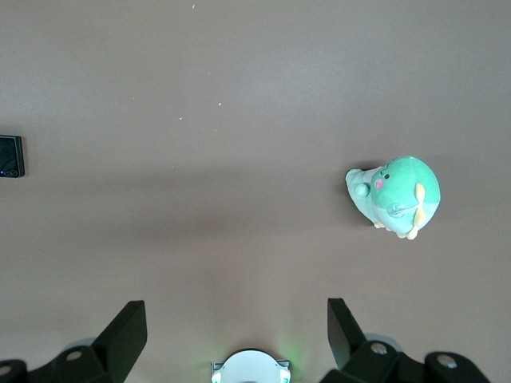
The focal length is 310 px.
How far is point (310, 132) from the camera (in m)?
0.617
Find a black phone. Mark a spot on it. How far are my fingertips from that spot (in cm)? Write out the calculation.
Where the fingertips would meet: at (236, 305), depth ≈ 16.4 cm
Black phone: at (11, 149), depth ≈ 60.8 cm
Ahead = object depth - fingertip depth = 60.8 - 16.4 = 44.4 cm
Right of the fingertips ≈ -47.8 cm
Down from the fingertips ≈ -14.6 cm
Total distance = √(ahead² + right² + down²) = √(44.4² + (-47.8)² + (-14.6)²) = 66.9 cm
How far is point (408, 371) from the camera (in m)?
0.099
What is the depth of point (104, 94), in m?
0.599
